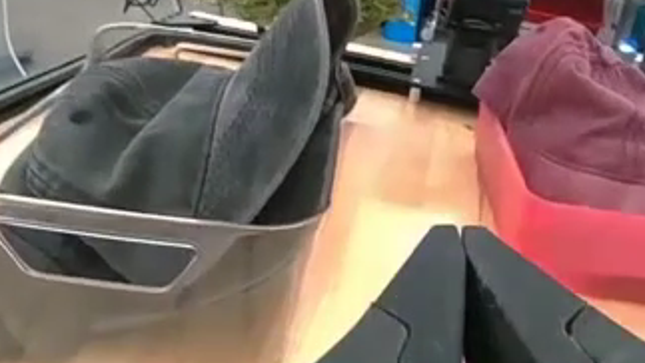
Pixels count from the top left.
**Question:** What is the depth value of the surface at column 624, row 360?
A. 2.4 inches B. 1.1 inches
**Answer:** A

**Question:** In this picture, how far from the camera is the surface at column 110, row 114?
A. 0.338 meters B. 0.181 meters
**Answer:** A

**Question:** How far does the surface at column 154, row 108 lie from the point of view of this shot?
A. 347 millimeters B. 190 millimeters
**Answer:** A

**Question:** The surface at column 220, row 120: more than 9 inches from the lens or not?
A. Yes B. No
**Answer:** A

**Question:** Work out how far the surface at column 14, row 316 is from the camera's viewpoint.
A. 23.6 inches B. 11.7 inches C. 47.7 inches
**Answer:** B

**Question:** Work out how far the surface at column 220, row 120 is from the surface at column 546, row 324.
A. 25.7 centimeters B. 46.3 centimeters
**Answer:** A

